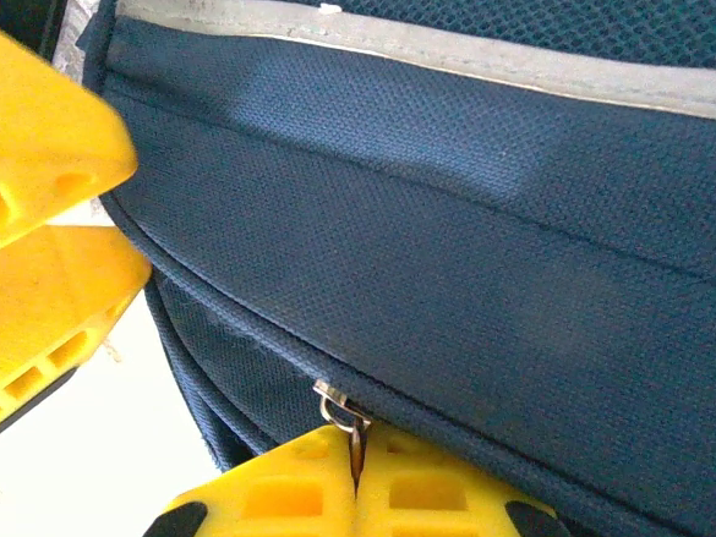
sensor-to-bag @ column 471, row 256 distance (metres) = 0.080
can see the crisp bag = N
